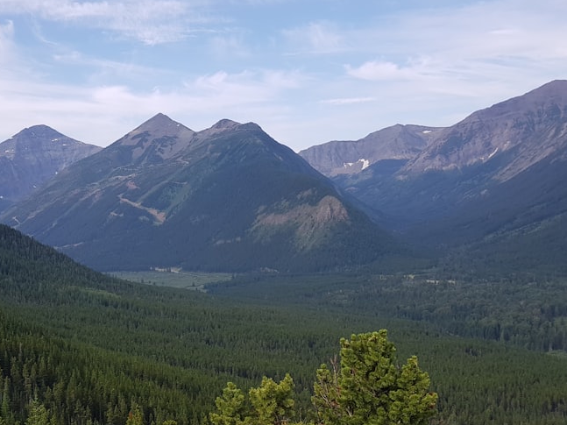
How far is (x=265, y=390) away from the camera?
88.2 feet

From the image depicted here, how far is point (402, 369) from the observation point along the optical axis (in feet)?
76.4

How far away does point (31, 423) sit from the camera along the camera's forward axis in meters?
61.4

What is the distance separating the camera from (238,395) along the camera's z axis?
3483 centimetres

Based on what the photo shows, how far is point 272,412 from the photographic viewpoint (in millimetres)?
26251

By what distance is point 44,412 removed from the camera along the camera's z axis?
6195 centimetres

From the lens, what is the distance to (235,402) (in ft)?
112

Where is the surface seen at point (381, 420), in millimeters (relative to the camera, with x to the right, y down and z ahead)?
(3972, 8599, 22397)

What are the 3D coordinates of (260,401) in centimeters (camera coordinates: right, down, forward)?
(-114, 945, 2641)

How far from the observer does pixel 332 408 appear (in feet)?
81.8

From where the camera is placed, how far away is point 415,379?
935 inches
